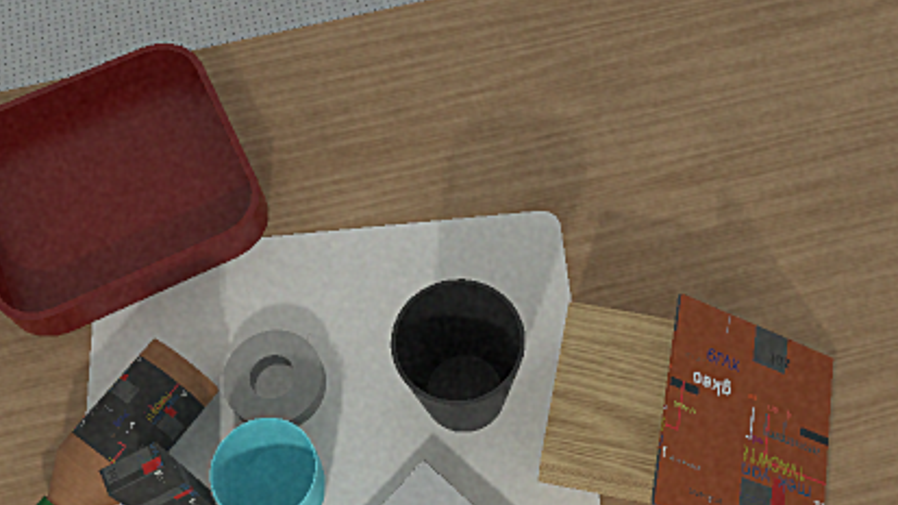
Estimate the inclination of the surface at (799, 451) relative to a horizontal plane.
About 29°
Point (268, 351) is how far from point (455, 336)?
About 134 mm
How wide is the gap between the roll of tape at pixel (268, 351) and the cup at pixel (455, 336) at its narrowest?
About 67 mm
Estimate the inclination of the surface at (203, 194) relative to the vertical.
About 90°
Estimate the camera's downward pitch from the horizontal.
About 64°
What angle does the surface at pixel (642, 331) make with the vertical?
About 90°
